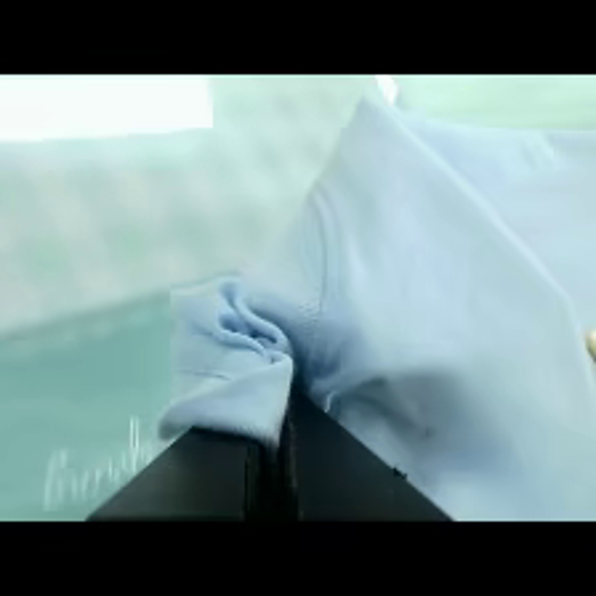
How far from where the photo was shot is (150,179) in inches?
24.44

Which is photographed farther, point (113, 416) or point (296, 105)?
point (296, 105)

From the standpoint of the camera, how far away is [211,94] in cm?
71.2

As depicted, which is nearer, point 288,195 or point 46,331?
point 46,331

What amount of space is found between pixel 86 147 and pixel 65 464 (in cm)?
29.6

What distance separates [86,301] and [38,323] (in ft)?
0.15

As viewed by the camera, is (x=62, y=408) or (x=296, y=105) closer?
(x=62, y=408)

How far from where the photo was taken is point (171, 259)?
598 millimetres

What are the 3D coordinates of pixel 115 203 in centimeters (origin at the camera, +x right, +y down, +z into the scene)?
(-14.9, -9.7, 58.9)

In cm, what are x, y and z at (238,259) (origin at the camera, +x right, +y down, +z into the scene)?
(-4.0, -4.9, 63.9)

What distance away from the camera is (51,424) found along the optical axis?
47.4 cm

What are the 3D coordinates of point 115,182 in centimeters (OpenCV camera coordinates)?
(-15.2, -11.8, 59.8)

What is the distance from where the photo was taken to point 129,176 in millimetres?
609

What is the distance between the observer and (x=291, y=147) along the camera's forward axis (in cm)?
74.7

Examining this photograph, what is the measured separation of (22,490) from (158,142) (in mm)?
361

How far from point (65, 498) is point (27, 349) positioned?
0.12 meters

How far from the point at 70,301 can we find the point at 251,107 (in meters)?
0.34

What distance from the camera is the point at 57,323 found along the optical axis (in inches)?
20.17

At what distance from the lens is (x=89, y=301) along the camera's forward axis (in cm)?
53.5

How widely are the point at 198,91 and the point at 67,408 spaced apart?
0.39 metres

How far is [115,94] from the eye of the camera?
0.64 metres
